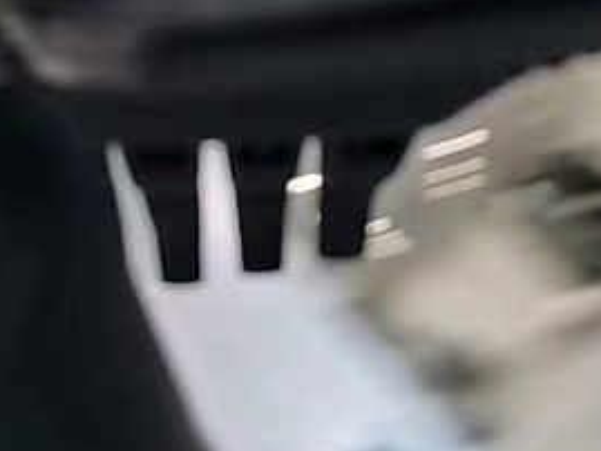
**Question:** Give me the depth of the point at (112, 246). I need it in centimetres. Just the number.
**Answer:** 7.5

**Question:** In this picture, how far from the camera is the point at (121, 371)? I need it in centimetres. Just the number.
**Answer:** 7.6

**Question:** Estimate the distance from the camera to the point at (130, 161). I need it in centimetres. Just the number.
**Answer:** 10.6

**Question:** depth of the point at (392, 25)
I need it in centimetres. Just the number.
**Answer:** 6.3

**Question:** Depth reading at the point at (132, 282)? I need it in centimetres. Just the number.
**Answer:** 8.0

